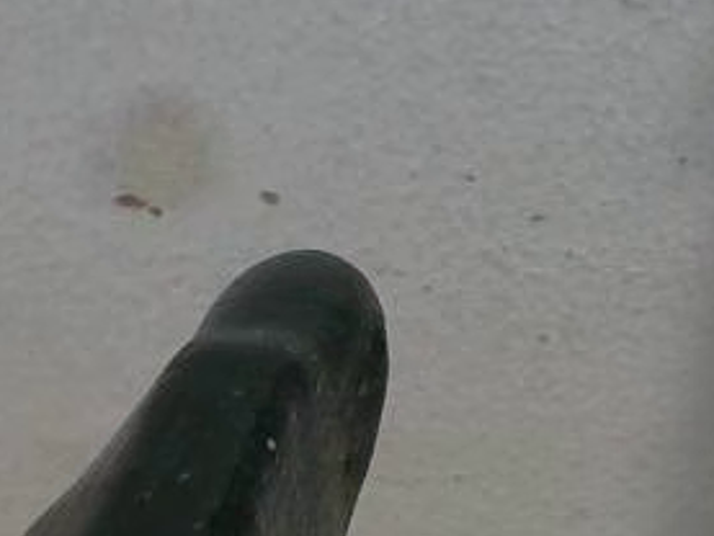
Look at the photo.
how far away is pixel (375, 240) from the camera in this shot 22.0 cm
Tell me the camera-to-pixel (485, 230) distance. 21.5 cm
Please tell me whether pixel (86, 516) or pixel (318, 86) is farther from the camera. pixel (318, 86)
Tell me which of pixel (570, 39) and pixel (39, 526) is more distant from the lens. pixel (570, 39)
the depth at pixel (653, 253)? 21.2 cm
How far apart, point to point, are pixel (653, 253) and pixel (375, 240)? 5.8 cm
